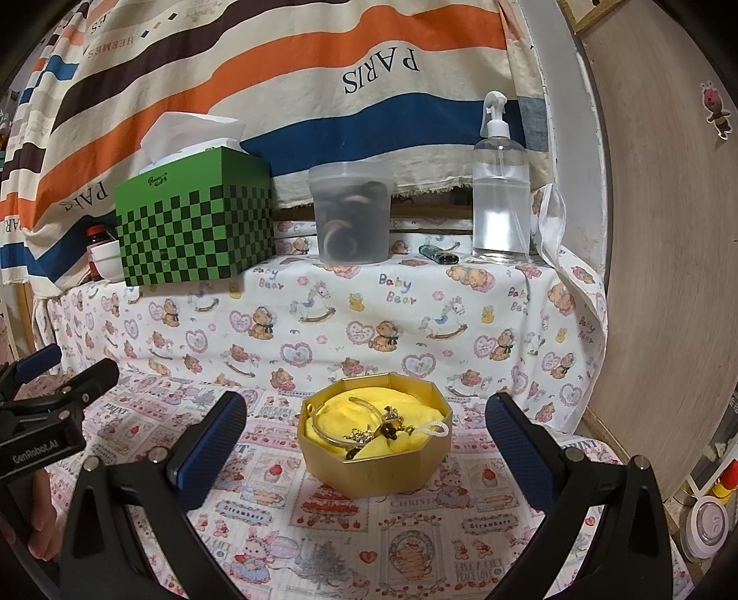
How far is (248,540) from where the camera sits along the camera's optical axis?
0.128 metres

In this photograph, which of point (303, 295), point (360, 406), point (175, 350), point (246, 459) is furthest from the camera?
point (175, 350)

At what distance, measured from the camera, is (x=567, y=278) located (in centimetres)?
23.9

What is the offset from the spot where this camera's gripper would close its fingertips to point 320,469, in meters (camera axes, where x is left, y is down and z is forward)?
(0.035, 0.079, 0.054)

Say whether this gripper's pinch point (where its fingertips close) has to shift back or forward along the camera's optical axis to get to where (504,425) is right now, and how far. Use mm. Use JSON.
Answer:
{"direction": "back", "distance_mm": 41}

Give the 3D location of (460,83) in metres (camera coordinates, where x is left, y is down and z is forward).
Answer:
(-0.117, -0.286, 0.254)

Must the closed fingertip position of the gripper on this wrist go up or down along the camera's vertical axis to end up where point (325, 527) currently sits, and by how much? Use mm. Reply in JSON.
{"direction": "down", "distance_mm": 107}

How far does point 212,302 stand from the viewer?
0.282m

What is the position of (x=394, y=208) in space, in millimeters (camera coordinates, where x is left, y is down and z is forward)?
(-38, -141, 368)

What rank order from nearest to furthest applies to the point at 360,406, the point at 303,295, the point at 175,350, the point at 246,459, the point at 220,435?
the point at 220,435, the point at 246,459, the point at 360,406, the point at 303,295, the point at 175,350

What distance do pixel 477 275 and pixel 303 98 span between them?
0.969 feet

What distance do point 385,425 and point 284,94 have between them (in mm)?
383

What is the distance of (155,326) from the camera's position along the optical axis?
0.972ft

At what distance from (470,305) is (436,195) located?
0.236 metres

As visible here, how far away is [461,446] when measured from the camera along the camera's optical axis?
0.223m

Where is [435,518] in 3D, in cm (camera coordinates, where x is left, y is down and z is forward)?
(-4.6, 13.9, 14.9)

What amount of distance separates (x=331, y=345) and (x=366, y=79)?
1.049ft

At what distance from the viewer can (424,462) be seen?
0.169m

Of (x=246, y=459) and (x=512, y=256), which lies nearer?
(x=246, y=459)

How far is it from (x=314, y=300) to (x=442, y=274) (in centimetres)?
12.6

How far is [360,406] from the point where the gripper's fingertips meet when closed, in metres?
0.137

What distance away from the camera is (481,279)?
0.254 meters

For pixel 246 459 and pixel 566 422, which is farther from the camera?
pixel 566 422

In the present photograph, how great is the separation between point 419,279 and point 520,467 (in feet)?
0.674

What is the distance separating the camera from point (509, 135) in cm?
24.6

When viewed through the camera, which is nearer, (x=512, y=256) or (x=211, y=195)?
(x=211, y=195)

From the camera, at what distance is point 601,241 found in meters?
0.243
